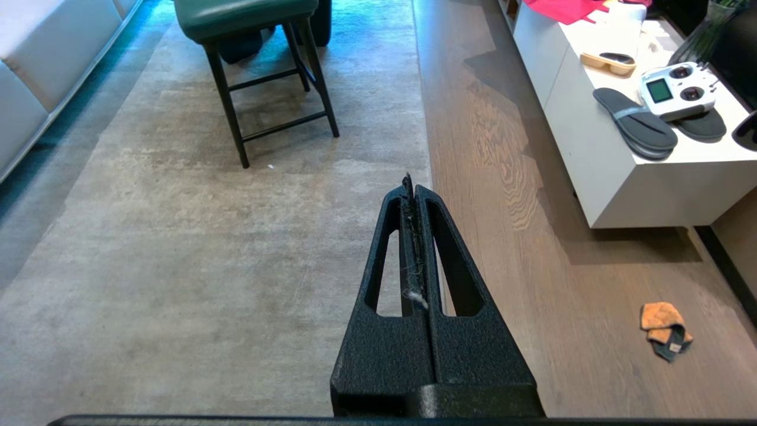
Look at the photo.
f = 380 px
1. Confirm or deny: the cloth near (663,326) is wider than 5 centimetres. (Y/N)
Y
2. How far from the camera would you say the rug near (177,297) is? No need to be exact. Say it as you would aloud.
one hundred twenty-five centimetres
